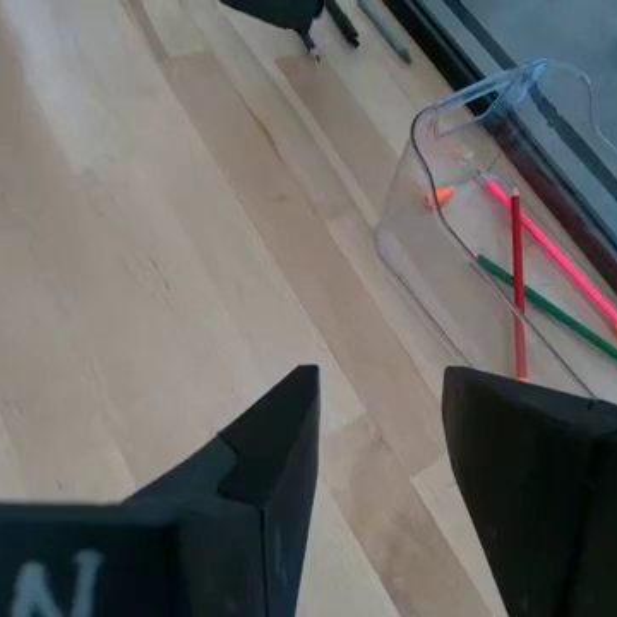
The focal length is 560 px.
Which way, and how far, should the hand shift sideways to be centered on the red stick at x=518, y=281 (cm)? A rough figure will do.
13cm to the right
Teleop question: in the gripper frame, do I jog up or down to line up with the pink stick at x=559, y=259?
Down
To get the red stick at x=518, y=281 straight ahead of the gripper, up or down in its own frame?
Down
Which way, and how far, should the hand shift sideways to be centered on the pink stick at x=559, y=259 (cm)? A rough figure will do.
17cm to the right
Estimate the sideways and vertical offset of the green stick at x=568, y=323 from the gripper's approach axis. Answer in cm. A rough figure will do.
17cm to the right, 11cm down
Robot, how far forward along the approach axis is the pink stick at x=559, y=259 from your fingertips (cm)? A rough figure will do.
Approx. 33cm
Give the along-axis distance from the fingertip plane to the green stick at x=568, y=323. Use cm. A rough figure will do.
Approx. 30cm
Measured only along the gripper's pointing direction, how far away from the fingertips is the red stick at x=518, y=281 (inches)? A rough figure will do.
Approx. 12in
